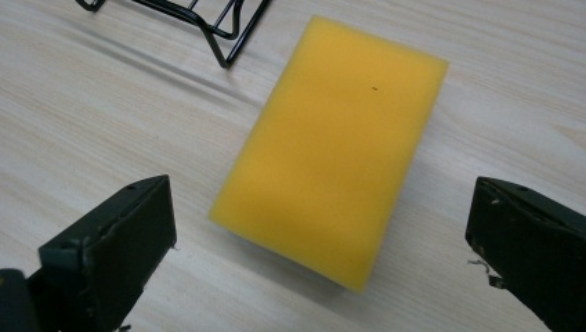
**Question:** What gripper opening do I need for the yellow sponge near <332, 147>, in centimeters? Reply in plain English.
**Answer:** The real width of the yellow sponge near <332, 147> is roughly 7.3 centimeters.

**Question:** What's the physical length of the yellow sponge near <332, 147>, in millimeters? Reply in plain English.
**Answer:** The object referred to as the yellow sponge near <332, 147> is roughly 113 millimeters long.

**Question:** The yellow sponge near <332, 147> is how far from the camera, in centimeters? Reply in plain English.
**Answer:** Along the camera's viewing axis, the yellow sponge near <332, 147> is 13.7 centimeters out.

